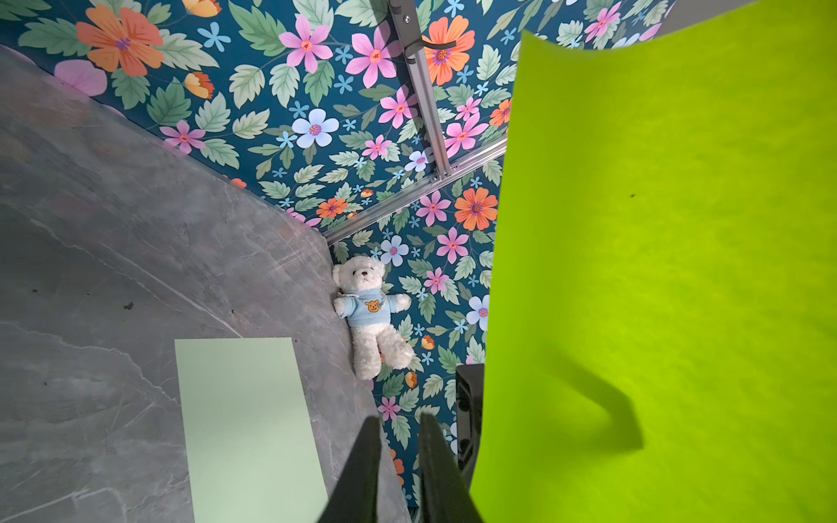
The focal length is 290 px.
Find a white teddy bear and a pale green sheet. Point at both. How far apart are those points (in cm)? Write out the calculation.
White teddy bear: at (364, 303), depth: about 77.3 cm
Pale green sheet: at (251, 451), depth: about 37.7 cm
Difference in the image plane: about 15.5 cm
Depth difference = 77.3 - 37.7 = 39.6 cm
Straight-line distance = sqrt(difference in the image plane^2 + depth difference^2) = sqrt(15.5^2 + 39.6^2) = 42.5 cm
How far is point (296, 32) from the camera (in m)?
0.404
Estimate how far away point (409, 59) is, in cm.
44.9
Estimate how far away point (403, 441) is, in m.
0.791
